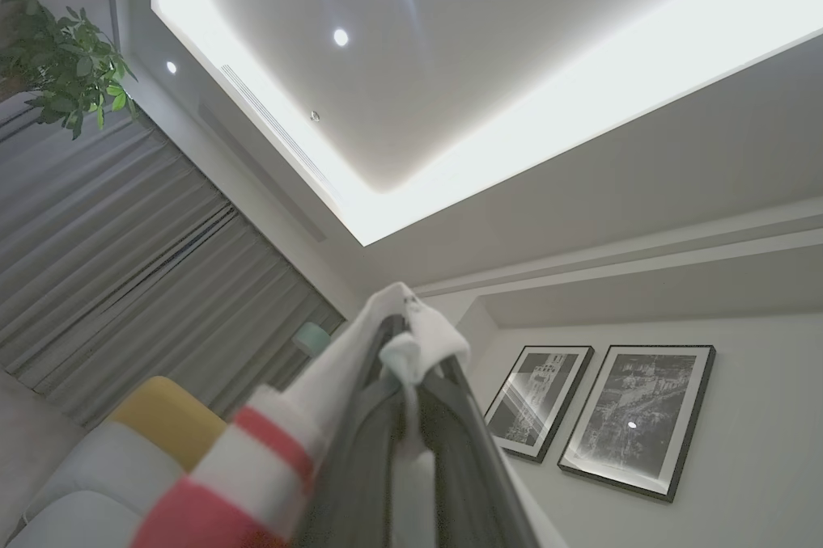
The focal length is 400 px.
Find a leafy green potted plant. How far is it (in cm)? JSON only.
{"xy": [65, 55], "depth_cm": 225.0}
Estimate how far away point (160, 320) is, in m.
3.19
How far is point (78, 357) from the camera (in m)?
2.88
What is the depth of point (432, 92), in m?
2.10
